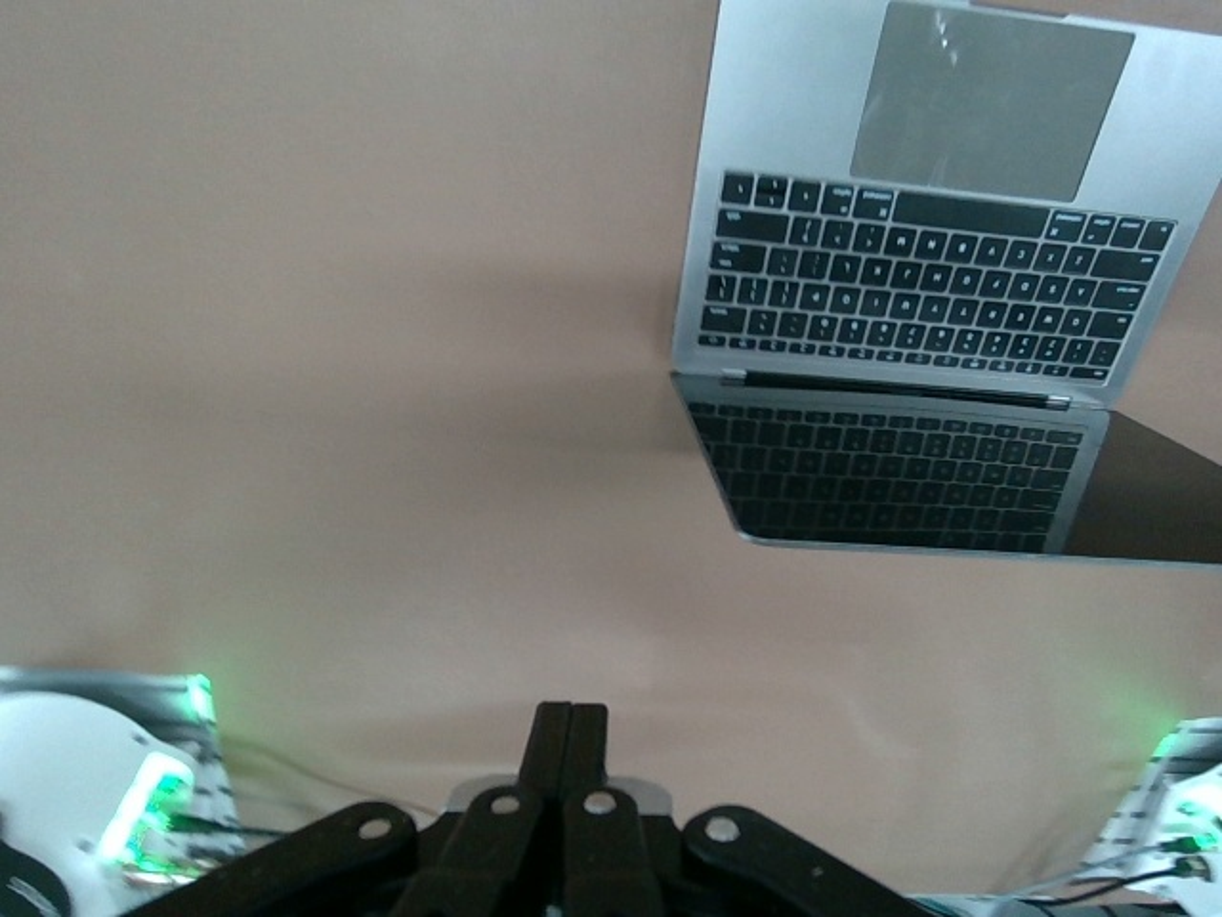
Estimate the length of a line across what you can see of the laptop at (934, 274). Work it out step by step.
Actual size ≈ 30.3 cm
Endpoints: (683, 264), (1172, 285)
Size in pixels = √((1172 − 683)² + (285 − 264)²) = 489 px
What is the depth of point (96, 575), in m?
0.50
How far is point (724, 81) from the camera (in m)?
0.38
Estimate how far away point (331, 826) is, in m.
0.11
